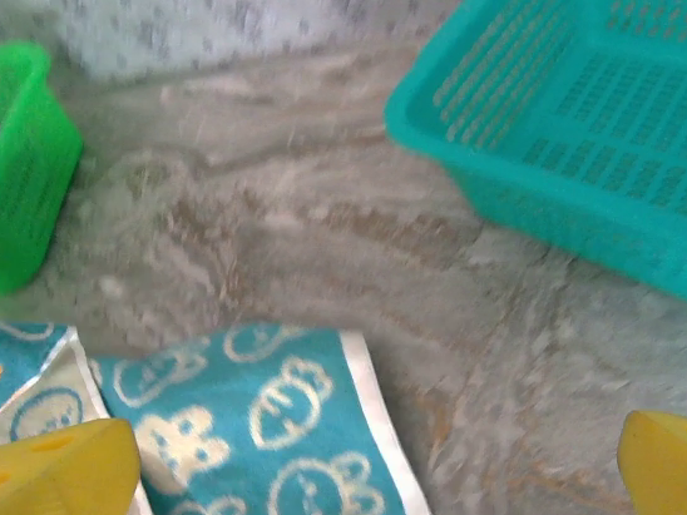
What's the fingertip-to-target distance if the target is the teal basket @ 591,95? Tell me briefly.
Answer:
Around 14.3 in, I'd say.
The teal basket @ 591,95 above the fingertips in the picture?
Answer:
Yes.
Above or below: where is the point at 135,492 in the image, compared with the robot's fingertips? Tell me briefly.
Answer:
In the image, the point at 135,492 is below the robot's fingertips.
